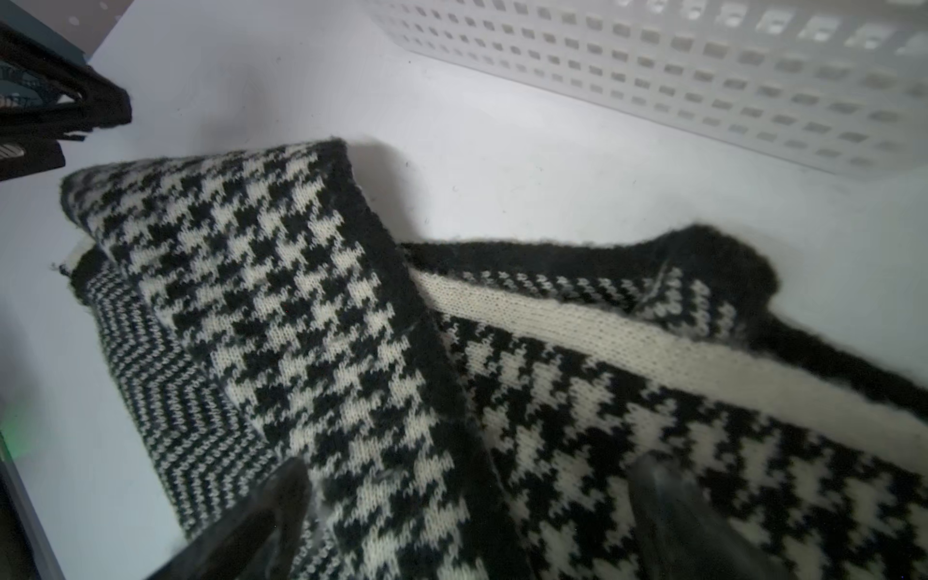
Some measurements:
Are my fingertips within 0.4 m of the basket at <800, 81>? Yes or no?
Yes

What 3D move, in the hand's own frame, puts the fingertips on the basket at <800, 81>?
Right by 0.109 m, up by 0.097 m and forward by 0.061 m

